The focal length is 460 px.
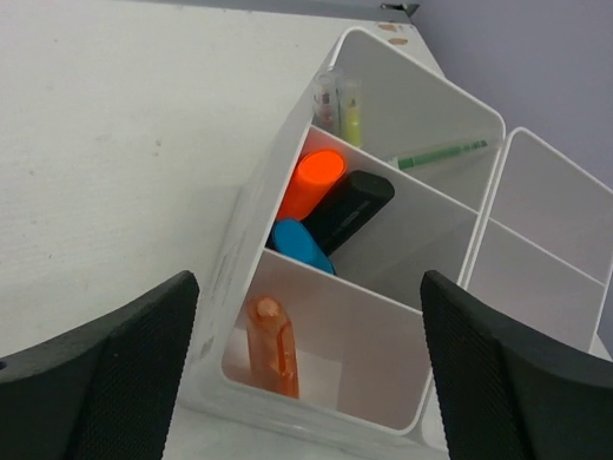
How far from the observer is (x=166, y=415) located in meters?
0.126

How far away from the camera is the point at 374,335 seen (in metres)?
0.218

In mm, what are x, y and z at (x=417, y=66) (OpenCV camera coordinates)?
(51, -75, 208)

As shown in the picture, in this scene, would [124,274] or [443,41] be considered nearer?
[124,274]

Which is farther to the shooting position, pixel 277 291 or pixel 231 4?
pixel 231 4

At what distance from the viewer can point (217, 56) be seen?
34.1 centimetres

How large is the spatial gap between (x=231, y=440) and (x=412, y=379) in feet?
0.314

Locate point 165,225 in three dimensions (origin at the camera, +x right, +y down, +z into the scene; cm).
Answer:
(-8.0, -0.2, 26.5)

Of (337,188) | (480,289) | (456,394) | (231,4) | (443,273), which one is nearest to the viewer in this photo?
(456,394)

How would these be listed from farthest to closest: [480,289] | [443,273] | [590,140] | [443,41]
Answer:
[443,41], [590,140], [480,289], [443,273]

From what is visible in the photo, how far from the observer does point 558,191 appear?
0.252m

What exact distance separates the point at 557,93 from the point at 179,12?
1.188 feet

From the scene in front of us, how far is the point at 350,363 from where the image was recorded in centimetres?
24.8

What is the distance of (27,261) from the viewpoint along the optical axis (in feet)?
0.734

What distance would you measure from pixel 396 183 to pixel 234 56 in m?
0.205

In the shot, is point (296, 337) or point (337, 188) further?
point (296, 337)

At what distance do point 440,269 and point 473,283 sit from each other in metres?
0.050

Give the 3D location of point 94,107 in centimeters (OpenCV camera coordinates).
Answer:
(-12.5, -7.2, 27.6)

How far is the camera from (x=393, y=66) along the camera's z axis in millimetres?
210

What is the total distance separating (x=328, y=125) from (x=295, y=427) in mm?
140

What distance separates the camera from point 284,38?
0.387 m

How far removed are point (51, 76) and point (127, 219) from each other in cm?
9.9

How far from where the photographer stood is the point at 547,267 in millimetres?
236
